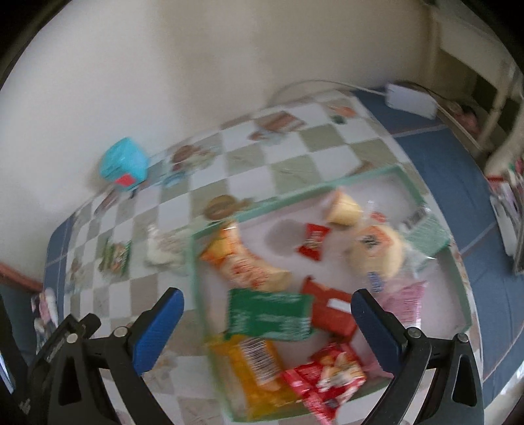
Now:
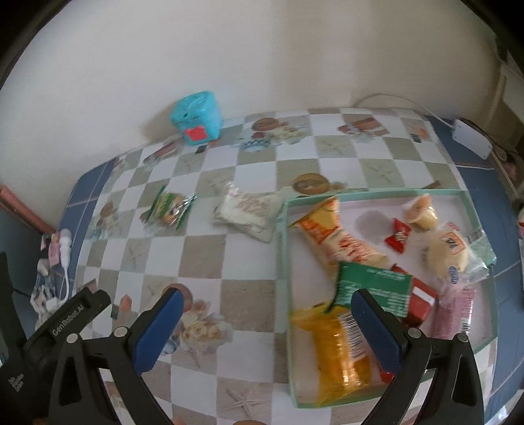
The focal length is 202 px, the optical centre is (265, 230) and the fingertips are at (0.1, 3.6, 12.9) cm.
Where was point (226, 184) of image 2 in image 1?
[148, 228]
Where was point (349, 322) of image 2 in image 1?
[252, 346]
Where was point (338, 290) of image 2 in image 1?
[230, 319]
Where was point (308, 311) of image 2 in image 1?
[216, 339]
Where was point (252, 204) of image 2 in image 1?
[167, 243]
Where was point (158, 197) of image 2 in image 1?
[105, 249]
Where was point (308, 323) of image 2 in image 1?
[219, 348]
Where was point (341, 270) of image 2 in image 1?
[232, 299]
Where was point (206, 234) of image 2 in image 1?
[143, 275]
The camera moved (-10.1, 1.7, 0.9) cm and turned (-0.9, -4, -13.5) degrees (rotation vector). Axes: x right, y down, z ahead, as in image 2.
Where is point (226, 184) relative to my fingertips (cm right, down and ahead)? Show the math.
Same point in image 1: (148, 228)
Lens distortion: too large to triangulate
Depth by eye: about 28.4 cm
Right of the camera: about -5.7 cm
Down from the camera: about -6.6 cm
From the fingertips = (right, down, depth) - fingertips = (-5.7, -6.6, 28.4) - (0.1, 3.6, 12.9) = (-5.8, -10.2, 15.5) cm
Is that point where the fingertips would close? no
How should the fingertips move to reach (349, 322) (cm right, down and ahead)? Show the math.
Same point in image 1: (252, 346)
Lens distortion: too large to triangulate
Depth by eye: about 15.0 cm
Right of the camera: about 7.3 cm
Down from the camera: about 8.0 cm
From the fingertips = (right, down, depth) - fingertips = (7.3, 8.0, 15.0) - (0.1, 3.6, 12.9) = (7.2, 4.4, 2.1) cm
Is that point where the fingertips would close? no
